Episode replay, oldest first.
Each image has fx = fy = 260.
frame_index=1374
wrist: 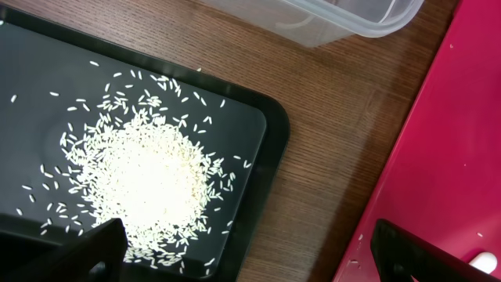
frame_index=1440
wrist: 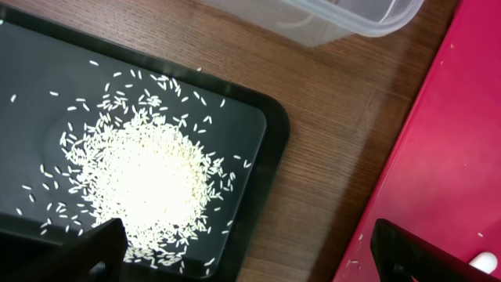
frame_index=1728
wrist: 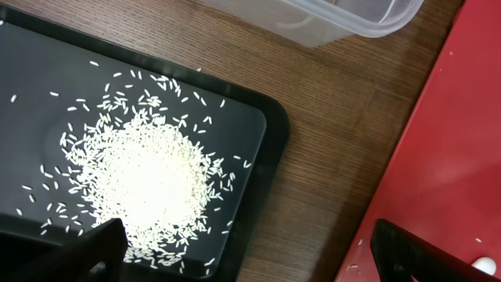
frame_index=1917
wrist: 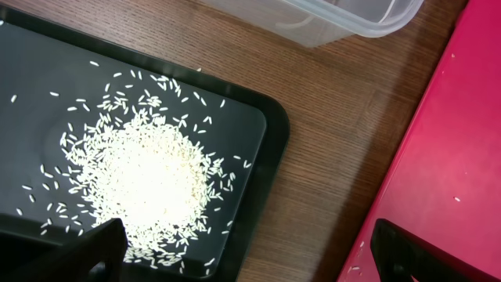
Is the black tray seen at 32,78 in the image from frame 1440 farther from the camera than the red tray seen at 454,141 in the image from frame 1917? no
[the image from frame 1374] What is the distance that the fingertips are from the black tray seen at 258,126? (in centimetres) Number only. 12.7
